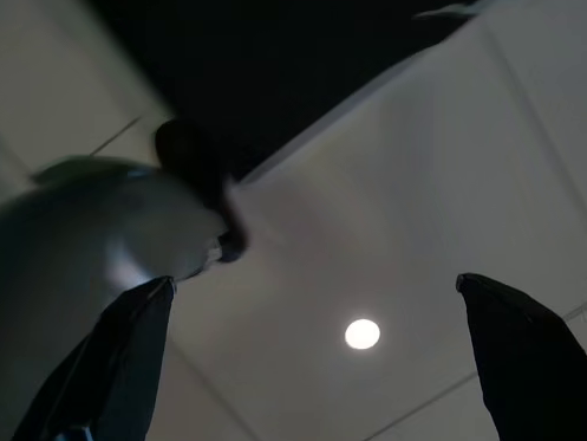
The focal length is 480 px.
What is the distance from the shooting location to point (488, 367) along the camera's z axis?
102 mm

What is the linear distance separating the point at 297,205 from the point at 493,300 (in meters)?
0.525

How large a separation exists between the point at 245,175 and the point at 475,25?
0.340 m

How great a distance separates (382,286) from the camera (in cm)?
65.0

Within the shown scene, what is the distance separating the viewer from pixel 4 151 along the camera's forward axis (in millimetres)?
601

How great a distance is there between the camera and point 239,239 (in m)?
0.624

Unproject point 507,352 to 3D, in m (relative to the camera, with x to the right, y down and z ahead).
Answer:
(0.042, 0.026, 0.094)

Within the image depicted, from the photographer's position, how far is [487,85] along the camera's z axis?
23.82 inches

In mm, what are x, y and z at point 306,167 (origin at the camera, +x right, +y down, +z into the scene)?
(16, -68, 612)

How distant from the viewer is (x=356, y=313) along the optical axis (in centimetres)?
65.9

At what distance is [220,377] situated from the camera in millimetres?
669

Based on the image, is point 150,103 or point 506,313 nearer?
point 506,313

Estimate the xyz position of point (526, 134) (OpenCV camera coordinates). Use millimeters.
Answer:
(299, -111, 621)

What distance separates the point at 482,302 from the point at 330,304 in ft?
1.835

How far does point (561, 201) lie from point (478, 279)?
2.035ft

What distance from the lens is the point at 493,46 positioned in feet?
1.961

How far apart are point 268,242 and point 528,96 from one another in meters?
0.380

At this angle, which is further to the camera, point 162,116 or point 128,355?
point 162,116

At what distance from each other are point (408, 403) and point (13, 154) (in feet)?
2.090

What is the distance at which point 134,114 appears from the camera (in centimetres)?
59.8

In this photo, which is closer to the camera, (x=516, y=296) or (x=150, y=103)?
(x=516, y=296)
